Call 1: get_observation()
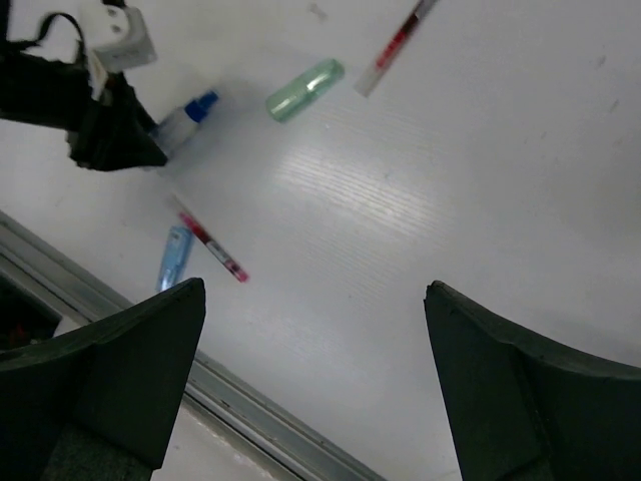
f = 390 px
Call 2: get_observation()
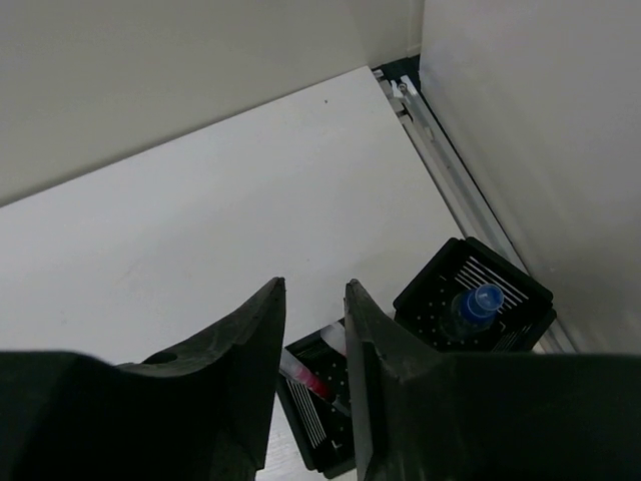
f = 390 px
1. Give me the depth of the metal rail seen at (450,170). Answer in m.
0.477
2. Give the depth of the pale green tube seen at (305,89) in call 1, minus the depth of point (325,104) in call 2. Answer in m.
-0.077
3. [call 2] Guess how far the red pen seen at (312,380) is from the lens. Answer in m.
0.276
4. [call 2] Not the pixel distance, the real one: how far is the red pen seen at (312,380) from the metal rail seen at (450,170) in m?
0.314
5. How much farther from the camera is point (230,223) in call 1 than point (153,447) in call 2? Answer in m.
0.382
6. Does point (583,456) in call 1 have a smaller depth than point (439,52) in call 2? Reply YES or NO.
YES
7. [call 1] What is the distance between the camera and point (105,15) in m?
0.299
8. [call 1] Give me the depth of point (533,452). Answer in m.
0.071
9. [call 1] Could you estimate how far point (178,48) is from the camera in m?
0.466
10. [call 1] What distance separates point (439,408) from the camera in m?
0.341
